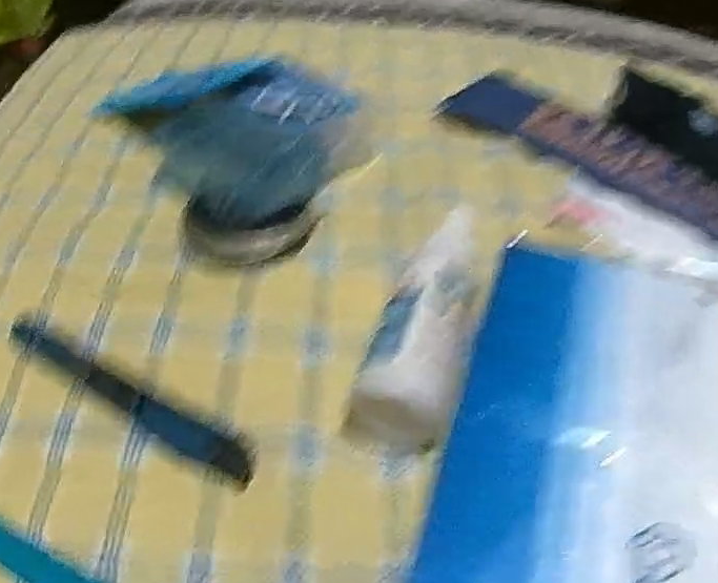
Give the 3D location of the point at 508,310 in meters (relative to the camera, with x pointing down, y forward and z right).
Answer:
(0.006, 0.221, 0.051)

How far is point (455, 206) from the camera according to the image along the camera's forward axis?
0.973ft

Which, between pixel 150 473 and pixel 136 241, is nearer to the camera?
pixel 150 473

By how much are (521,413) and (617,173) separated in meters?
0.178

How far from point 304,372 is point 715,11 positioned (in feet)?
3.484

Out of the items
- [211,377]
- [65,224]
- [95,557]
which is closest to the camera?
[95,557]

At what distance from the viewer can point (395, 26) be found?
46.5 centimetres

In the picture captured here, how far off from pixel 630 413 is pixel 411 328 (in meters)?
0.075

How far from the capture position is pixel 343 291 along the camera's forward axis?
9.98 inches

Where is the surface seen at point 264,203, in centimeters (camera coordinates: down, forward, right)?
(-3.7, 26.8, -3.9)

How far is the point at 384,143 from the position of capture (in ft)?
1.097

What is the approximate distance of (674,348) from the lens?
0.208m

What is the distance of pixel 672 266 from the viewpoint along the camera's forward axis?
0.277 meters

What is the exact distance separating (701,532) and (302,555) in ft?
0.393

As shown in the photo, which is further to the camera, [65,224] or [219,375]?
[65,224]

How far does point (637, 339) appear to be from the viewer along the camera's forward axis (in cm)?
21.1

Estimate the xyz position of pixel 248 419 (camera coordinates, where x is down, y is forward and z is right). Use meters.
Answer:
(0.041, 0.210, -0.037)

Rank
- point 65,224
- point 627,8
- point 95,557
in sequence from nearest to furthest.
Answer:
1. point 95,557
2. point 65,224
3. point 627,8

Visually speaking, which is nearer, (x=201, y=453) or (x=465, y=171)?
(x=201, y=453)

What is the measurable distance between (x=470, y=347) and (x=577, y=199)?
132 millimetres

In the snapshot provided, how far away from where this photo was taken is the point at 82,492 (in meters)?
0.187

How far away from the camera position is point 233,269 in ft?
0.855

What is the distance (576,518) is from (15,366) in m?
0.204
